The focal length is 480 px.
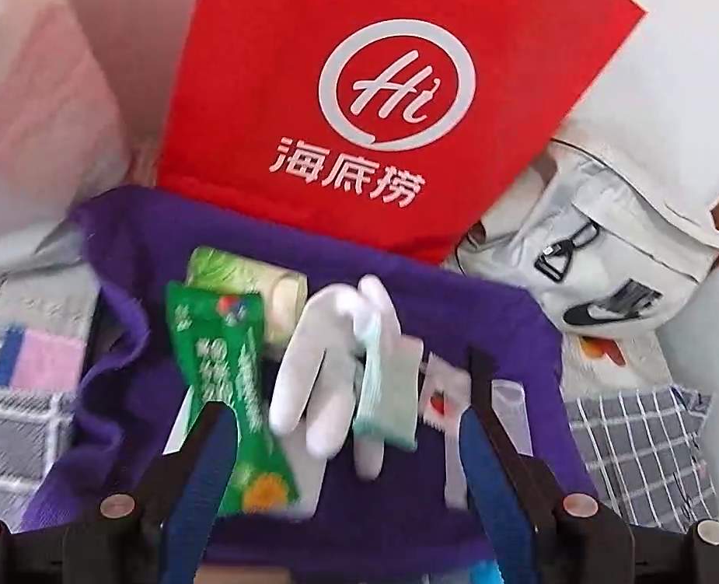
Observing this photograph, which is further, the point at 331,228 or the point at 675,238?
the point at 675,238

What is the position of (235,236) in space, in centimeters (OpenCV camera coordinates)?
(-7.8, -3.5, 29.5)

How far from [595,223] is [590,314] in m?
0.100

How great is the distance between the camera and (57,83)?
171mm

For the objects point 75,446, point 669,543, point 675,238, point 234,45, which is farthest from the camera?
point 675,238

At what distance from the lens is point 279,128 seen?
253 mm

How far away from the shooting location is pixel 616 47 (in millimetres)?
224

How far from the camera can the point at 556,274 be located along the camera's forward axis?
0.384 meters

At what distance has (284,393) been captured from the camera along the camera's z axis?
0.230 metres

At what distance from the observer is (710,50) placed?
35.0 centimetres

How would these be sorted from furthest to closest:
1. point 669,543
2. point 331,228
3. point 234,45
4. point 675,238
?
point 675,238 → point 331,228 → point 234,45 → point 669,543

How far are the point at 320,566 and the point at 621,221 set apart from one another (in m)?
0.344

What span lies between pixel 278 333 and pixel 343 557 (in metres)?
0.131

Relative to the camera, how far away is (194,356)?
23.0 cm

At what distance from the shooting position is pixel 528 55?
227 millimetres

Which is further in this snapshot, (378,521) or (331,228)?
(331,228)

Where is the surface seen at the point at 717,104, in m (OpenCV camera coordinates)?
(0.421, -0.218, 0.412)

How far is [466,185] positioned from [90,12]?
11.55 inches

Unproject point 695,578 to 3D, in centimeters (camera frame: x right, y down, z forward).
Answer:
(5.5, 4.6, 5.2)

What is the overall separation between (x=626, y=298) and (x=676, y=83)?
0.239 metres

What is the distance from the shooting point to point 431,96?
244mm

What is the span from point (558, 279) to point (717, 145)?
1.150ft

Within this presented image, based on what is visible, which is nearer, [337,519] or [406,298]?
[337,519]
